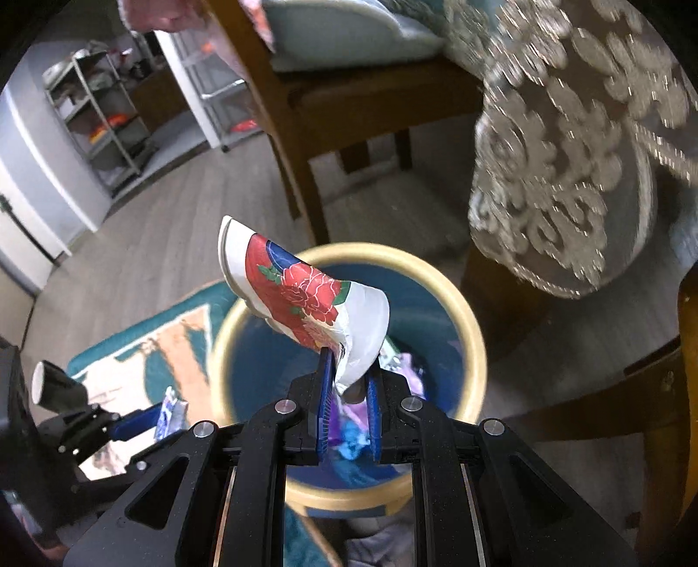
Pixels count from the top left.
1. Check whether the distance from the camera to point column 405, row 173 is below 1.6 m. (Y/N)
Y
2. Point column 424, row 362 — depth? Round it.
0.35 m
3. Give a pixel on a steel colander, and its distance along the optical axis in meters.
No steel colander in view, so I can't say.
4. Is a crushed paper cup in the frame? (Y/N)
Y
